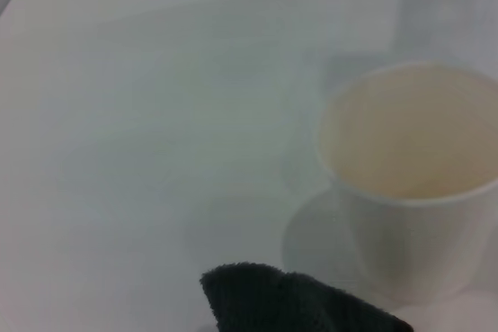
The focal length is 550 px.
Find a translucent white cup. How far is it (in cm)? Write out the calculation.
Location: (409, 136)
Edges: (409, 64), (409, 300)
Size in pixels = 300 - 64 = 236 px
Physical size ≈ 10.1 cm
Distance = focal length · physical size / size in pixels = 550 · 10.1 / 236 = 23.5 cm
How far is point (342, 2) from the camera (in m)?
0.412
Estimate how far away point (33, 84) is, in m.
0.442
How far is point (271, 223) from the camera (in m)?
0.288
